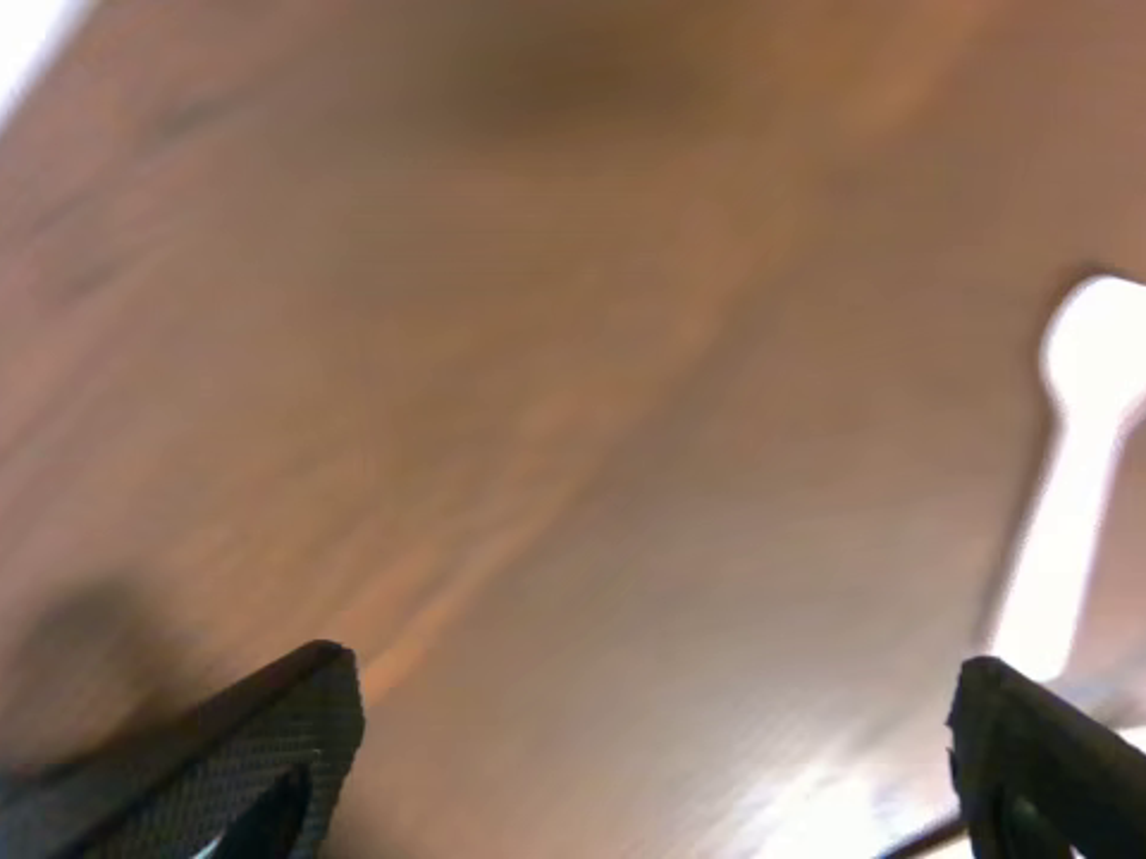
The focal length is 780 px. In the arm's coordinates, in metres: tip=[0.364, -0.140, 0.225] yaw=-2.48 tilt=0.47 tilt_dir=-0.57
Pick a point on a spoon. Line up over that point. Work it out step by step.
Spoon: at (1111, 337)
Going straight down, the gripper lands at: (744, 516)
Gap right in the picture ≈ 0.143 m
Gap up in the picture ≈ 0.074 m
Picture right, in the arm's axes = (cos(yaw), sin(yaw)) = (cos(-2.48), sin(-2.48)) = (-0.789, -0.614)
Picture up, in the arm's axes = (-sin(yaw), cos(yaw)) = (0.614, -0.789)
Move = gap right × picture right + gap up × picture up = 0.143 × (-0.789, -0.614) + 0.074 × (0.614, -0.789) = (-0.067, -0.146) m
Goal = tip + move = (0.364, -0.140) + (-0.067, -0.146) = (0.297, -0.286) m
Length of the move = √((-0.067)² + (-0.146)²) = 0.161 m
Lined up before moving (within 0.02 m)? 0.161 ≥ 0.02, so no
